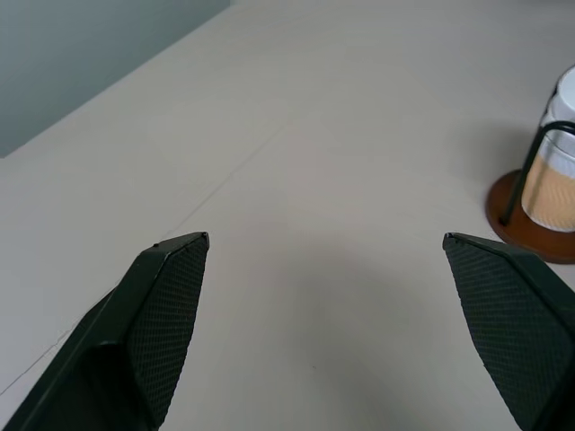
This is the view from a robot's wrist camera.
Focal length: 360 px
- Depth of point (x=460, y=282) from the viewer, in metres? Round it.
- About 0.10 m.
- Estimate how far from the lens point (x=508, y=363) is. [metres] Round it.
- About 0.07 m.
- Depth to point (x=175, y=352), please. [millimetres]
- About 76 mm.
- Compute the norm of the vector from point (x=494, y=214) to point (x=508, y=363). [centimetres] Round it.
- About 31 cm.
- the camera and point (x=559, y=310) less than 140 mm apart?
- Yes.
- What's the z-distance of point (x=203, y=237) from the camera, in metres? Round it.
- About 0.10 m.
